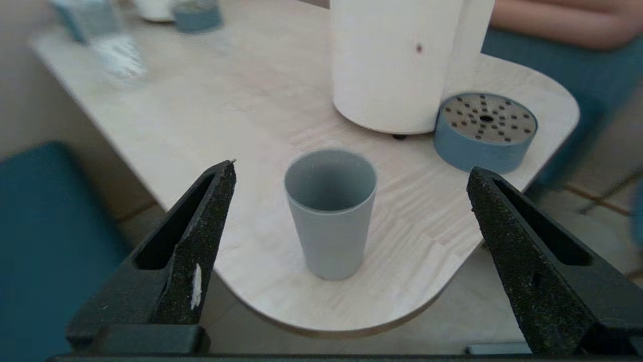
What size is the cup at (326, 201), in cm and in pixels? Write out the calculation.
Real size ~ 12.9 cm
Endpoints: (313, 273), (336, 149)
Size in the image = sqrt((336 - 313)**2 + (273 - 149)**2) = 126 px
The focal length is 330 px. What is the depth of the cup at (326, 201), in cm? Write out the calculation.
Depth = focal length * real size / size in the image = 330 * 12.9 / 126 = 33.8 cm
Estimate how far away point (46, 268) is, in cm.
74.9
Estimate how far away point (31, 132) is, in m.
1.052
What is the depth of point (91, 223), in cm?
83.8
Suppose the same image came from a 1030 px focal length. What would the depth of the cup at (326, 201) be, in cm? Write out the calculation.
Depth = focal length * real size / size in the image = 1030 * 12.9 / 126 = 105.5 cm
